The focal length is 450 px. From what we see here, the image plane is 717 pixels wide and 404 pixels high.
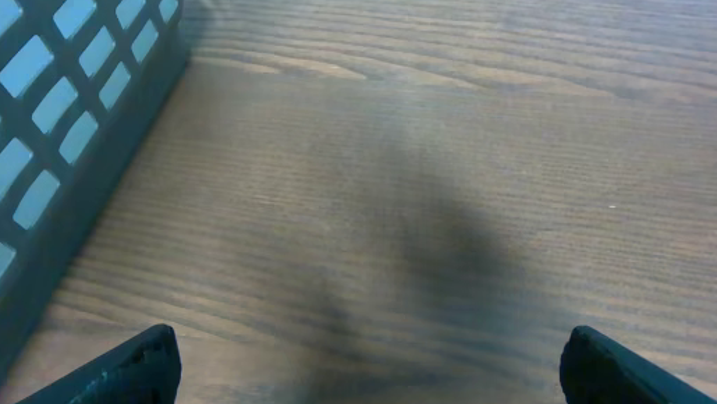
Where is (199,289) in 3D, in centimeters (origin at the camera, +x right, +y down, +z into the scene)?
(-7.9, 4.3, 22.6)

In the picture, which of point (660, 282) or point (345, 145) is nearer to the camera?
point (660, 282)

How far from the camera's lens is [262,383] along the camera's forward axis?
0.202 meters

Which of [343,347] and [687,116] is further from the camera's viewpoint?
[687,116]

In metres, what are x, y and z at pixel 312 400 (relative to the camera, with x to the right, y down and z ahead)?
(-0.020, 0.086, 0.197)

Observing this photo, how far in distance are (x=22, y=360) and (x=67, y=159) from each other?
0.096m

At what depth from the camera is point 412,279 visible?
22.2 cm

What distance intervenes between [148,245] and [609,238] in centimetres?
23.9

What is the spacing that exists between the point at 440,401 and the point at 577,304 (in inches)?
3.12

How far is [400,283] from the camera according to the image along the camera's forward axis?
222 mm

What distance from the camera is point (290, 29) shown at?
326mm

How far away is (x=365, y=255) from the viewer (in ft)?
0.756

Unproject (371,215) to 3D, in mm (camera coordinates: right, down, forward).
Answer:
(7, 7, 242)

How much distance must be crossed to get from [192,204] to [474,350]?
0.543 ft

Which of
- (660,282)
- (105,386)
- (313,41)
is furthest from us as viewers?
(313,41)

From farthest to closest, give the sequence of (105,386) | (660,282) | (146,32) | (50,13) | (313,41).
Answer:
(313,41) > (146,32) > (660,282) > (50,13) > (105,386)

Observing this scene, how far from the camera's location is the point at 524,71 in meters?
0.292

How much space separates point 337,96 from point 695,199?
211 mm

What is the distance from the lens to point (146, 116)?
0.274 metres

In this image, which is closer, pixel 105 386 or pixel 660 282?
pixel 105 386

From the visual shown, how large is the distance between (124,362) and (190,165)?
20.1cm

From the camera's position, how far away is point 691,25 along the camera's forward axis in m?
0.306

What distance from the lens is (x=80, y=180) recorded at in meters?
0.222
